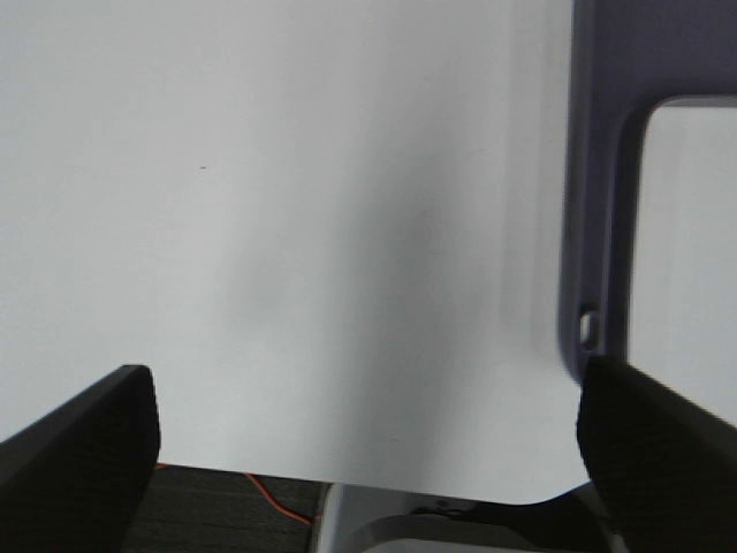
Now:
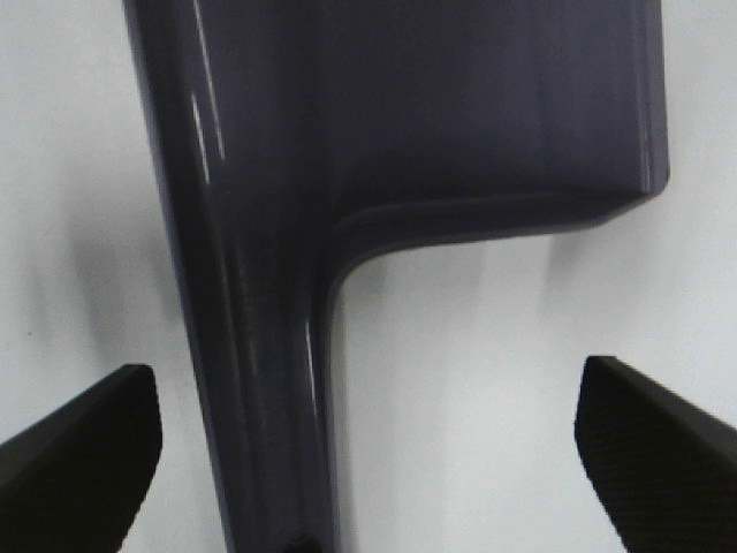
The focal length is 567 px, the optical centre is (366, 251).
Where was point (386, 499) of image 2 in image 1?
[633, 288]
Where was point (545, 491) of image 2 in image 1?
[731, 298]
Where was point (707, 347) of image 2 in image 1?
out of view
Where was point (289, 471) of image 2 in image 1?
[590, 239]
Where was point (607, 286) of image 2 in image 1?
out of view
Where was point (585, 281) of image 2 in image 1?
out of view
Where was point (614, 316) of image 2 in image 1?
out of view
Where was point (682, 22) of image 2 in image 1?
out of view
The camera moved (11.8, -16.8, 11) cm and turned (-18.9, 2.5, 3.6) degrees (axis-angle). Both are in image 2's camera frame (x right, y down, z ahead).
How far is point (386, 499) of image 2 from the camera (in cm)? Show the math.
Match in image 1: (633, 288)
Lens distortion: small
With the camera's turn undone = (633, 288) rotated by (18.9, -2.5, -3.6) degrees = (609, 82)
Shift in y = 82 - 499 = -417 px
Pixels from centre = 82 - 251 = -169 px
Depth = (focal length · move down - pixels from centre · move ahead) / shift = (567 · (-16.8) - (-169) · 11) / (-417) = (-9525.6 - (-1859)) / (-417) = -7666.6 / (-417) = 18.4 cm
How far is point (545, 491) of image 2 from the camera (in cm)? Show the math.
Match in image 1: (731, 298)
Lens distortion: small
With the camera's turn undone = (731, 298) rotated by (18.9, -2.5, -3.6) degrees = (705, 86)
Shift in y = 86 - 491 = -405 px
Pixels from centre = 86 - 251 = -165 px
Depth = (focal length · move down - pixels from centre · move ahead) / shift = (567 · (-16.8) - (-165) · 11) / (-405) = (-9525.6 - (-1815)) / (-405) = -7710.6 / (-405) = 19.0 cm
